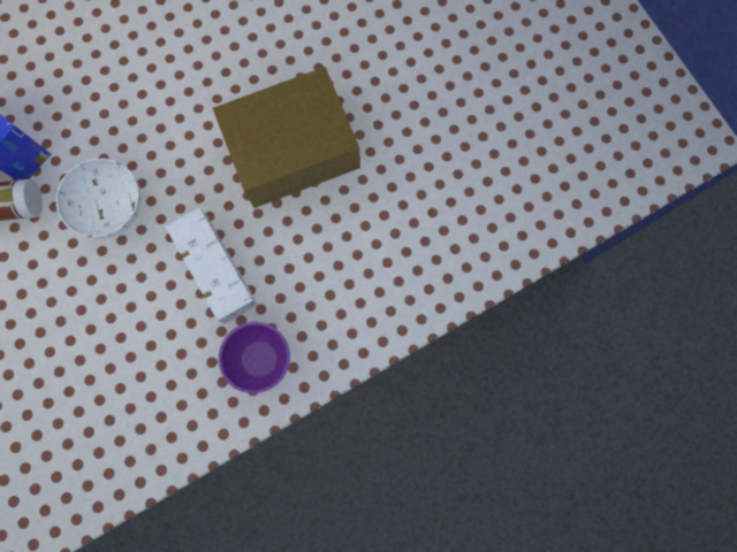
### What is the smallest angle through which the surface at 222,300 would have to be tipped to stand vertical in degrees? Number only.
90

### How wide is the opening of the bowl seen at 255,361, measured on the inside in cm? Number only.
8.9

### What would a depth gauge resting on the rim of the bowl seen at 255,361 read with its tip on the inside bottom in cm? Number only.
4.3

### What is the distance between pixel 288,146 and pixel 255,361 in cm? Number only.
30.7

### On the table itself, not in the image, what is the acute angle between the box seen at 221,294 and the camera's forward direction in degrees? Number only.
31

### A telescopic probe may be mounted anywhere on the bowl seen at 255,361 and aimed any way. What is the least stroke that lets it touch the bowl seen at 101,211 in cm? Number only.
21.4

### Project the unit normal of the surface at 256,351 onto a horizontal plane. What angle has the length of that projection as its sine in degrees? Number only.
0

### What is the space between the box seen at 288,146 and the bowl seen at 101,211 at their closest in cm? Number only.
14.0

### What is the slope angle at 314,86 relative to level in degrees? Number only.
0

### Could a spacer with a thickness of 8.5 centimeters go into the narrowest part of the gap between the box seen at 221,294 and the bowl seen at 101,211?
No.

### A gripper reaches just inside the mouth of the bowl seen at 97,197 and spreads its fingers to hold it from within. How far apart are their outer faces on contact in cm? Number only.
11.2

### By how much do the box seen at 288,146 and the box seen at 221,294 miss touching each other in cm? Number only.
6.5

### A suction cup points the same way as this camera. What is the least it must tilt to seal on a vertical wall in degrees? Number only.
79

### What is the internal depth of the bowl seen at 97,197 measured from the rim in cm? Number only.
4.9

